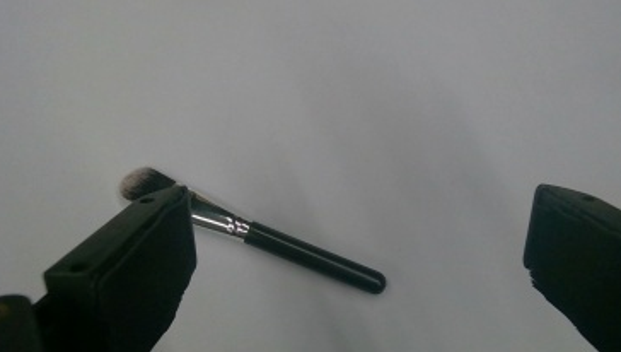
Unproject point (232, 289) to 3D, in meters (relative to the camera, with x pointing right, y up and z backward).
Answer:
(-0.039, -0.057, -0.186)

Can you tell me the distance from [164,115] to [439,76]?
16.2cm

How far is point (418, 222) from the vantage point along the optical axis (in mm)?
203

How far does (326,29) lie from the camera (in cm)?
22.5

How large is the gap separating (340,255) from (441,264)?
56 millimetres

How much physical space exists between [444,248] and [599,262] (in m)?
0.137

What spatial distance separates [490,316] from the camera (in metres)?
0.195

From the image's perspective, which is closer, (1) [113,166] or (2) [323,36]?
(1) [113,166]

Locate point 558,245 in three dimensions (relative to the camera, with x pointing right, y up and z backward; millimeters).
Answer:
(54, -15, -78)

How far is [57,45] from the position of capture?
207 mm

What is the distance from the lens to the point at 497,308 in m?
0.196

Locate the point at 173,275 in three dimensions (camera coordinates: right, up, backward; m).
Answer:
(-0.030, -0.022, -0.083)

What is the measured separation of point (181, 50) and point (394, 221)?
0.154 m

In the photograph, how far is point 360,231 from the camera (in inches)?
7.83

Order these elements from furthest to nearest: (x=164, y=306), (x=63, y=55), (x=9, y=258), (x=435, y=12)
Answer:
(x=435, y=12)
(x=63, y=55)
(x=9, y=258)
(x=164, y=306)

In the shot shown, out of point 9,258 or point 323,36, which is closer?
point 9,258

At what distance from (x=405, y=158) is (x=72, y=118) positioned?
0.593 ft

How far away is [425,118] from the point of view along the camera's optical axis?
0.217 metres

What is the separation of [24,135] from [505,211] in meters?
0.262

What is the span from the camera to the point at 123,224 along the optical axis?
7.5 cm

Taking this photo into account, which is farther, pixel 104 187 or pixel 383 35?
pixel 383 35

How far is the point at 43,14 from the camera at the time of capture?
210 millimetres

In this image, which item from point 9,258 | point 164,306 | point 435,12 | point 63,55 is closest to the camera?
point 164,306
